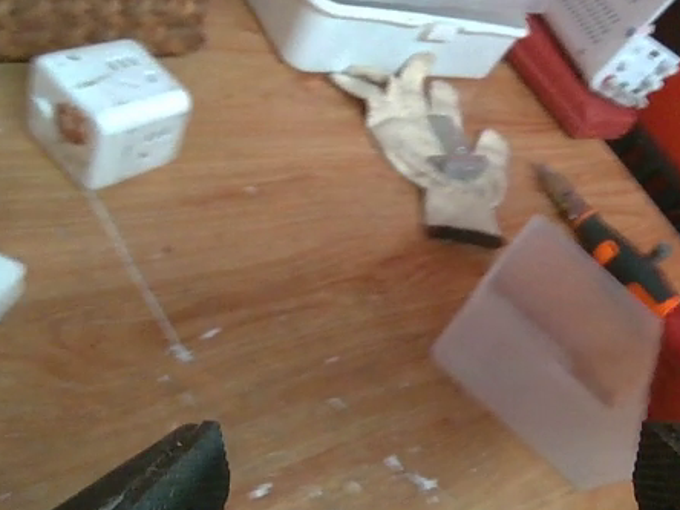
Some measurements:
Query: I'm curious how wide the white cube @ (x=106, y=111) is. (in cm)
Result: Around 8.6 centimetres across.
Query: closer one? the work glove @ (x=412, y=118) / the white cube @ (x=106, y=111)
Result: The white cube is closer.
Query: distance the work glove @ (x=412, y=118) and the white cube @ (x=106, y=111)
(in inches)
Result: I'd say 10.8 inches.
